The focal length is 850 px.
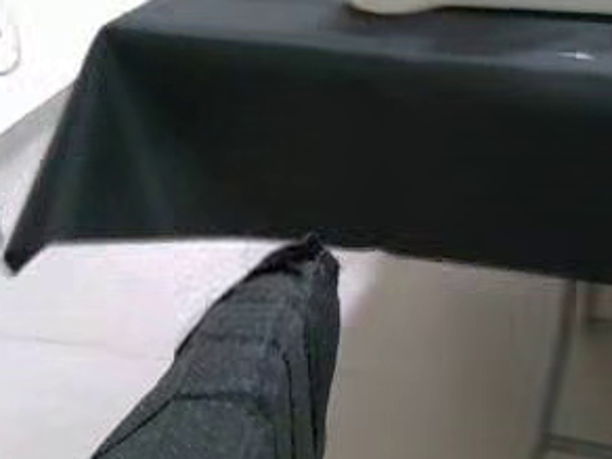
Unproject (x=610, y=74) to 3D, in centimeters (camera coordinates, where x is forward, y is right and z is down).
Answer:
(36.5, 13.7, -7.0)

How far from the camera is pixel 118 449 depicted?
2.77 inches

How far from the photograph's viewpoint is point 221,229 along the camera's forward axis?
1.546 feet

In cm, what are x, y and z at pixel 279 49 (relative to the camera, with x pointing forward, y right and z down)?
(42.7, -1.3, -9.0)

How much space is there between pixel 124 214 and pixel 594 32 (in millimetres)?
271

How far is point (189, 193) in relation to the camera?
47.0cm

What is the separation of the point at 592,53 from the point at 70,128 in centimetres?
27.1

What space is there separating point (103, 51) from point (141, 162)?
61 millimetres

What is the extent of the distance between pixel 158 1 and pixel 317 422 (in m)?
0.442

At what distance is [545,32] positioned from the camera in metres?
0.403

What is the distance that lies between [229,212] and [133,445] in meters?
0.397

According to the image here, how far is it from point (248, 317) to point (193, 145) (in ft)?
1.253

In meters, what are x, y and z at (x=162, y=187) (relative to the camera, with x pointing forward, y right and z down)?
(0.475, -0.076, -0.023)

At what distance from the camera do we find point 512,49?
394 millimetres

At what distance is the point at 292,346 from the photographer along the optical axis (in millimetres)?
82

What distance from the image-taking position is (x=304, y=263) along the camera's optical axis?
0.318 ft

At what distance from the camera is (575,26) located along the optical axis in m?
0.405

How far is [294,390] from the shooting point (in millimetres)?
81
